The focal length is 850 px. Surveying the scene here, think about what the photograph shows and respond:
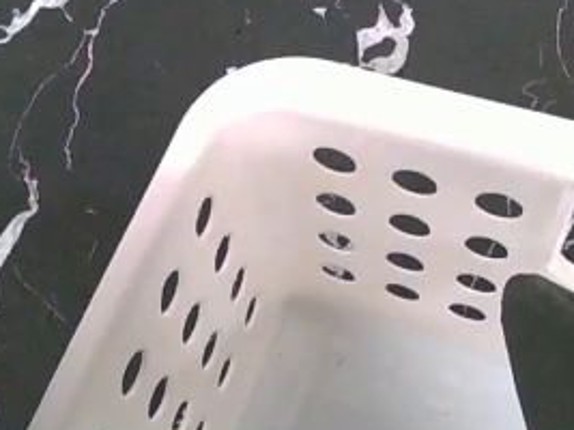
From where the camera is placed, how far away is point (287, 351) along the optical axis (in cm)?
20.6

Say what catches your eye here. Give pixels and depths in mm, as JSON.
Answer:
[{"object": "basket", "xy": [394, 289], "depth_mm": 190}]

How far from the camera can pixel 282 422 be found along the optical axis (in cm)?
19.9

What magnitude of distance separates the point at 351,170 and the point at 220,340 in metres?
0.049

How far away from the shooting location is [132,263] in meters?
0.132

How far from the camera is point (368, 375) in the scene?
20.2 centimetres

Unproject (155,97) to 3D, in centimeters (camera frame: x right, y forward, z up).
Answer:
(-3.9, 24.6, 3.5)

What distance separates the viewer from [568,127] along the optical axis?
135 mm

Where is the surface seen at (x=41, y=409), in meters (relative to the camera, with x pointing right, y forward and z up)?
(-0.036, 0.123, -0.029)

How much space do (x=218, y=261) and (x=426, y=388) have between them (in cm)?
6.5

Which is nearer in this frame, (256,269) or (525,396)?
(525,396)

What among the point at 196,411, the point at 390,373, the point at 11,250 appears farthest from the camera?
the point at 11,250

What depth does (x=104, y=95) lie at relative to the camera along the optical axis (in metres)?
0.248

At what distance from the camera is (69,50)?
0.844ft

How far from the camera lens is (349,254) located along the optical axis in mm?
181

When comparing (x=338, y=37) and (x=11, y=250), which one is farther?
(x=338, y=37)

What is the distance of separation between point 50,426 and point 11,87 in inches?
6.16

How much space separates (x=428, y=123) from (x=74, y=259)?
12.1cm
